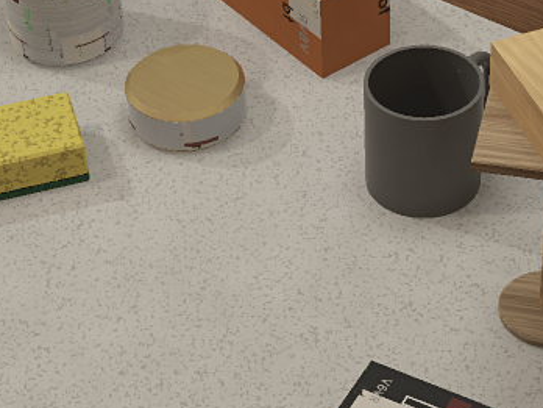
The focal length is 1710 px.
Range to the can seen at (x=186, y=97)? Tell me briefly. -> Approximately 1179 millimetres.
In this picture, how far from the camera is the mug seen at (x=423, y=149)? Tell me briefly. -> Its depth is about 1089 millimetres.
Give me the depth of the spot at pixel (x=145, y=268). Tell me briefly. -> 1109 millimetres, roughly.
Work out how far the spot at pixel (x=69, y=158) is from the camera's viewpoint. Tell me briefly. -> It's roughly 1155 millimetres from the lens.
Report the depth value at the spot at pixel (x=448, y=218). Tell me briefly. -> About 1129 millimetres.
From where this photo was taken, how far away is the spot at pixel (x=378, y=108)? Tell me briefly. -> About 1085 millimetres.
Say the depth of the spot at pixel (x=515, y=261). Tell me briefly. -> It's roughly 1097 millimetres from the lens.
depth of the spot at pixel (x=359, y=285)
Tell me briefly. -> Around 1088 millimetres.
